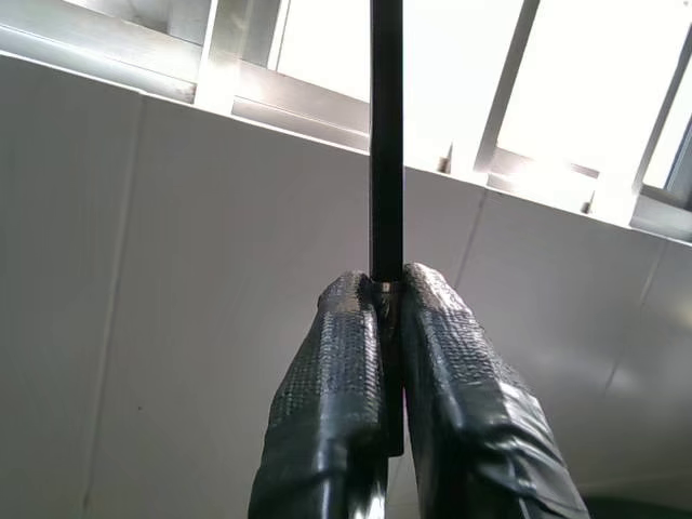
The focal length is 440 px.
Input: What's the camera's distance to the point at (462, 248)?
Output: about 0.302 meters
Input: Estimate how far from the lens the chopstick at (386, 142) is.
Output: about 0.090 meters
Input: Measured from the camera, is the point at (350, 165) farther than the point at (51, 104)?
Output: yes
